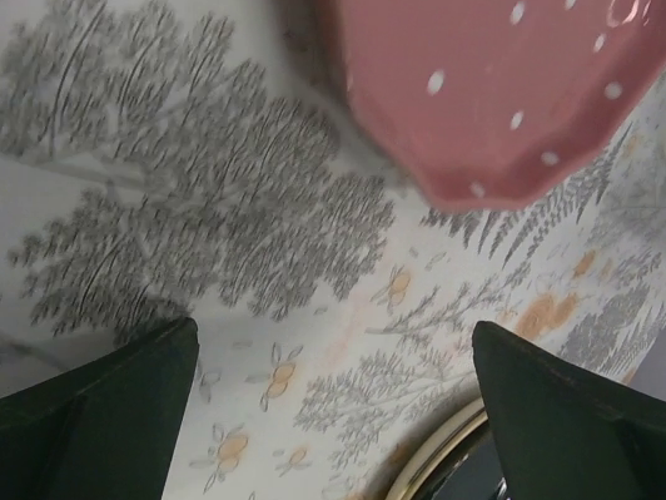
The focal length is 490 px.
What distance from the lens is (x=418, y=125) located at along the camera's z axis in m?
0.16

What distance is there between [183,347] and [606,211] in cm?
27.7

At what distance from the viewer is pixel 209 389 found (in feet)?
0.55

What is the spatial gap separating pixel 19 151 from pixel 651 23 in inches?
9.16

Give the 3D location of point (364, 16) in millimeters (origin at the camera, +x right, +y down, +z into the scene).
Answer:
(8, -59, 126)

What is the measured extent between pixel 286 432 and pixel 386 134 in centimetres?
13.4

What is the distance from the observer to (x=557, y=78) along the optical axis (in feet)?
0.63

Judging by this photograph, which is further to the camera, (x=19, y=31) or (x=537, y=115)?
(x=537, y=115)

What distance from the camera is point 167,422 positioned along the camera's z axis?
12.2 cm

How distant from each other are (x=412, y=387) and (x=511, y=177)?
12.4 centimetres

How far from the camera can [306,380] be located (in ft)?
0.65

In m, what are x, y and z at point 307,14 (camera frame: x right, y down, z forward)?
(-0.007, -0.060, 0.128)

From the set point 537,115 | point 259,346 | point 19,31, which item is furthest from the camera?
point 537,115

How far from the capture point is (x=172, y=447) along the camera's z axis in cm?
12.6

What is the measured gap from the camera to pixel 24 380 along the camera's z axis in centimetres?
12.6

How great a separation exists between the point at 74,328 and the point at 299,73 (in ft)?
0.30

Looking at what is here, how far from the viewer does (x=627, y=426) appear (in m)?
0.07

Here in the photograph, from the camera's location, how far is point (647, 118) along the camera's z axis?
278mm

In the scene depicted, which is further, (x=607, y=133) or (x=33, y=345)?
(x=607, y=133)

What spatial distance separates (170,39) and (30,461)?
0.09 meters

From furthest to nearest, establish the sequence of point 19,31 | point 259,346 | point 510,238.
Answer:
1. point 510,238
2. point 259,346
3. point 19,31

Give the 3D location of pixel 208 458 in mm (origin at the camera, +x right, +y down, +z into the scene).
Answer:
(-48, 80, 184)

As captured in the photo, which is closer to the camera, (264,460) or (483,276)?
(264,460)
